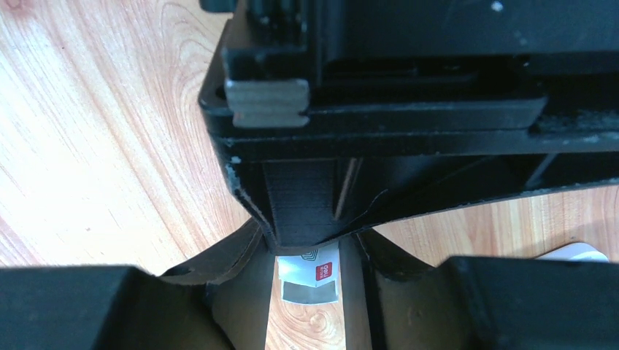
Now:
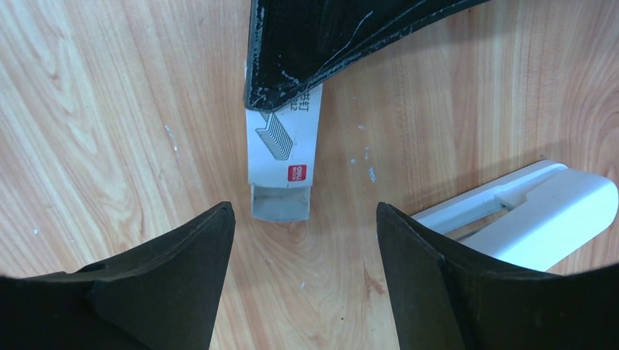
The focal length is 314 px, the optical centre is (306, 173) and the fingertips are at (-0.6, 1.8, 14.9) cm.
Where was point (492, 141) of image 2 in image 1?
[512, 232]
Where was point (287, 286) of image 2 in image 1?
out of view
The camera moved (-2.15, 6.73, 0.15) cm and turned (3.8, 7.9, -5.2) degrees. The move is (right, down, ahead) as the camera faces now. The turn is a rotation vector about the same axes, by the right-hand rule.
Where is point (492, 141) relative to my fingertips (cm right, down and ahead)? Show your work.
Match in image 1: (512, 232)
Lens distortion: small
Corrected for the turn = (512, 232) rotated by (-3.8, -7.9, 5.2) degrees = (451, 264)
Parallax in y = 264 - 141 = 123 px
Pixels from centre = 264 - 173 = 91 px
Depth = (focal length · move down - pixels from centre · move ahead) / parallax = (314 · 6.73 - 91 · 0.15) / 123 = (2113.22 - 13.65) / 123 = 2099.57 / 123 = 17.1 cm
Right of the camera = (x - centre x) · depth / focal length = (492 - 306) · 17.1 / 314 = 10.1 cm
Down from the camera = (y - centre y) · depth / focal length = (141 - 173) · 17.1 / 314 = -1.7 cm
Offset = (right, down, depth) - fingertips = (10.1, -1.7, 17.1) - (-0.6, 1.8, 14.9) = (10.7, -3.5, 2.2) cm
Between the fingers? no
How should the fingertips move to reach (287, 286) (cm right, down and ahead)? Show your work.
Match in image 1: out of view, so can't triangulate
Depth by eye ≈ 18.7 cm
Right of the camera = (x - centre x) · depth / focal length = (287 - 306) · 18.7 / 314 = -1.1 cm
Down from the camera = (y - centre y) · depth / focal length = (286 - 173) · 18.7 / 314 = 6.7 cm
Offset = (right, down, depth) - fingertips = (-1.1, 6.7, 18.7) - (-0.6, 1.8, 14.9) = (-0.5, 4.9, 3.8) cm
Between the fingers? no
